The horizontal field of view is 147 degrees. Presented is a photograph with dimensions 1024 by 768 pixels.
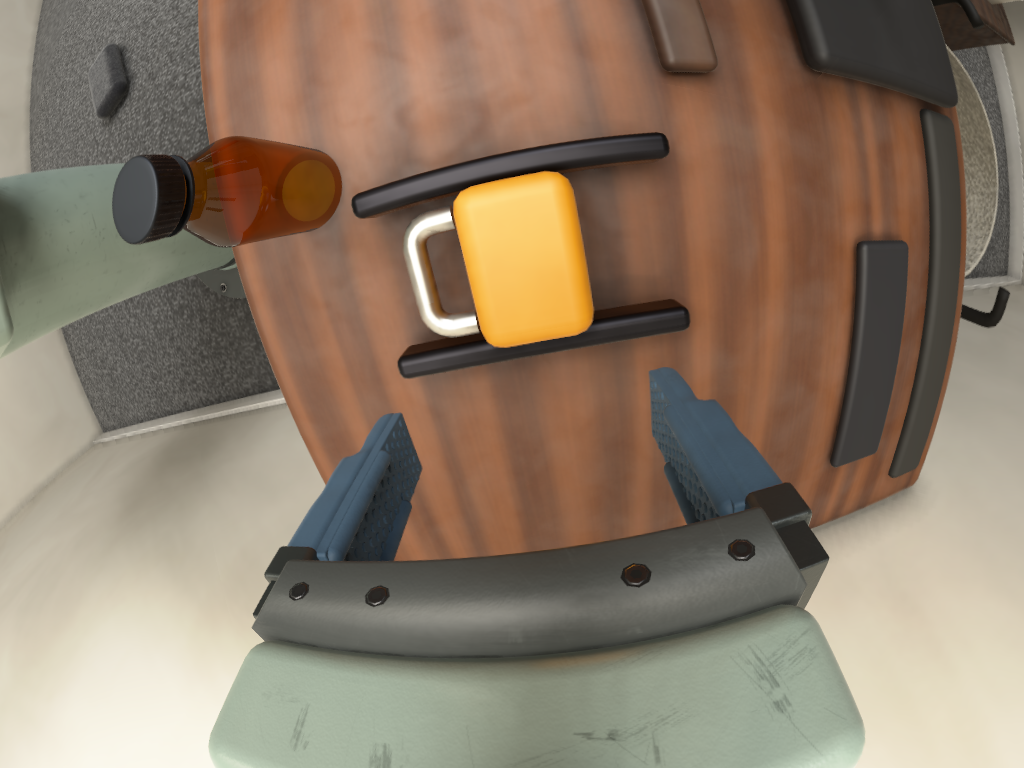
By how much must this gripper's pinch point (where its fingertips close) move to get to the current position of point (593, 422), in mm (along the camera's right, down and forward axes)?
(47, 10, 106)

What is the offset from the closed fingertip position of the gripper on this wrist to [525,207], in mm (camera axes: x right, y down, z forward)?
(-1, -85, -4)

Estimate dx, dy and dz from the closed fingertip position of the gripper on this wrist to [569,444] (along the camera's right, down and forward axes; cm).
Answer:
(3.3, 2.6, 11.4)

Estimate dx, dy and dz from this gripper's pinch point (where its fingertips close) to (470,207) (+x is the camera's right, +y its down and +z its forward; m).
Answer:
(-0.023, -0.086, -0.003)

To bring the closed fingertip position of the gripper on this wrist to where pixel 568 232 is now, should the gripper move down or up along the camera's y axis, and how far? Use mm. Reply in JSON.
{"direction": "up", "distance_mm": 76}

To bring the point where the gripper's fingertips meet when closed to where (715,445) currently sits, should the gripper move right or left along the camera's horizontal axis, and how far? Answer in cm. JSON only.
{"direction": "right", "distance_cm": 4.6}

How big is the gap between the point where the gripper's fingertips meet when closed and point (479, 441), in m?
0.121

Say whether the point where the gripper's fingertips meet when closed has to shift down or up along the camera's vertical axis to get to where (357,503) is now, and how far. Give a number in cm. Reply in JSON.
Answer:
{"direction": "down", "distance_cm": 1.8}

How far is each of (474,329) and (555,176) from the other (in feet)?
0.267

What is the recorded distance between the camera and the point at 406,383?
9.92 inches

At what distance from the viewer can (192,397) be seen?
1.114 m

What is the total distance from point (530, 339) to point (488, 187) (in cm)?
6.8

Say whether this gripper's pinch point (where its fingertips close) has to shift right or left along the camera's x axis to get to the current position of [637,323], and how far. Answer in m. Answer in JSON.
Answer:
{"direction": "right", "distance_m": 0.057}

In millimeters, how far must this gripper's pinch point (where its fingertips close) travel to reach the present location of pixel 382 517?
65

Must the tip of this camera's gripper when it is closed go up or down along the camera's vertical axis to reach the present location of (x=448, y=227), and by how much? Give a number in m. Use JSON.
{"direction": "up", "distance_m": 0.087}

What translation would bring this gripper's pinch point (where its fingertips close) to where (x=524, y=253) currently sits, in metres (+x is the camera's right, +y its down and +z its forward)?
(-0.001, -0.068, 0.004)

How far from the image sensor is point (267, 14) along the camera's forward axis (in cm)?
14.5

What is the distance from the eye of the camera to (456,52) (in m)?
0.166

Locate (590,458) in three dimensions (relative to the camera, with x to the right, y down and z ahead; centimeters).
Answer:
(5.4, 5.2, 27.0)

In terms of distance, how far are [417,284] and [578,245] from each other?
0.077 m
